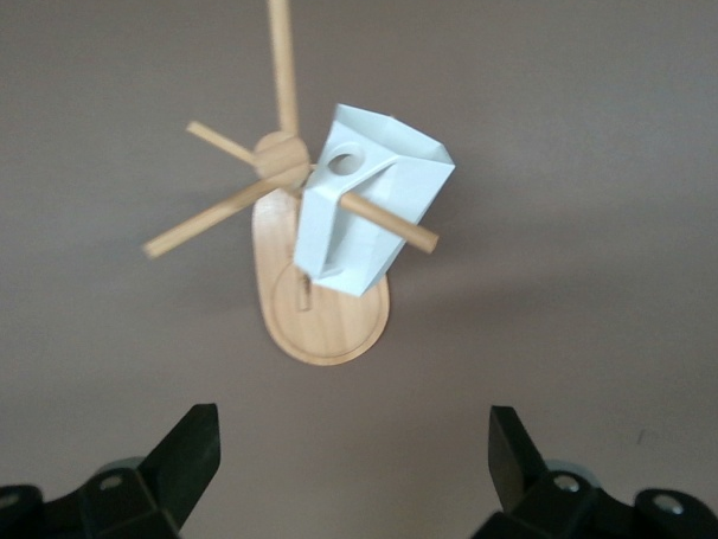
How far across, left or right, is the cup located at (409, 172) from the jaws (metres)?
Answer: 0.025 m right
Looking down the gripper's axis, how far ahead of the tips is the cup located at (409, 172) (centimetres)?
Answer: 9.6 cm
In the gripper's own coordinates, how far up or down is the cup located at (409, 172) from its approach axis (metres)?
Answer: 0.102 m up
